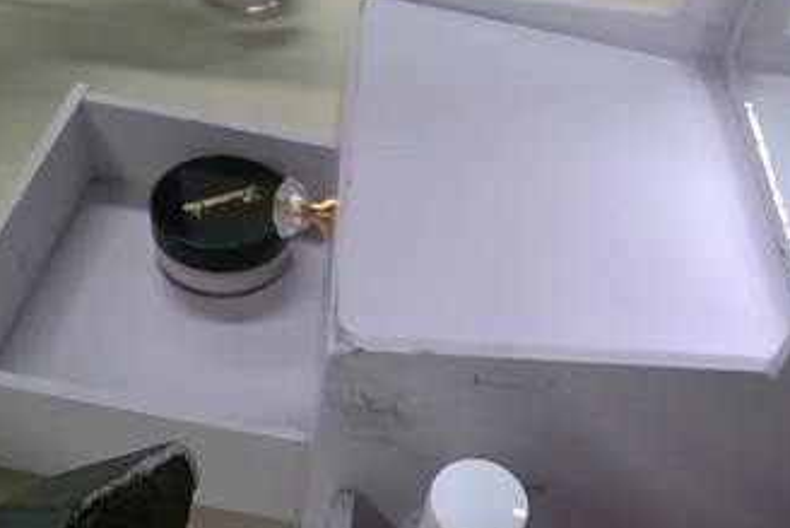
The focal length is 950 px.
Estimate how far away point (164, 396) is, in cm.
33.9
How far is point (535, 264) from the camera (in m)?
0.25
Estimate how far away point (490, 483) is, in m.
0.22
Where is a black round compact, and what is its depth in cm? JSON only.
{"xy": [213, 201], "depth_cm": 36.2}
